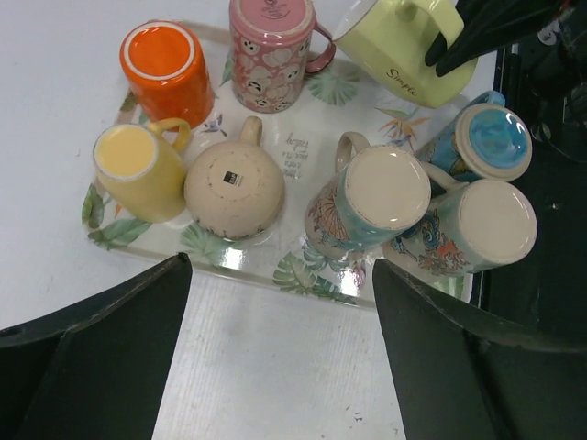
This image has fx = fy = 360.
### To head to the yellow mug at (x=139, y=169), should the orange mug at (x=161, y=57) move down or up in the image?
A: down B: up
A

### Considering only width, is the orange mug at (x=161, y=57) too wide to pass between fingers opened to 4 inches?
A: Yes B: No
B

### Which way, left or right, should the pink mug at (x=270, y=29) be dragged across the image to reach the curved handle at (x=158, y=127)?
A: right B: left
B

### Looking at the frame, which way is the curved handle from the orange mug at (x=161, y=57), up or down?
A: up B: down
B

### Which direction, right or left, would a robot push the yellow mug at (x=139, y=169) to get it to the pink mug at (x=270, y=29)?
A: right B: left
A

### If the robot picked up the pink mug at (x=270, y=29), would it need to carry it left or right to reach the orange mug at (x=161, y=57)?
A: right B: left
B

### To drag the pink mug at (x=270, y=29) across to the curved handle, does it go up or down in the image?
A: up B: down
B

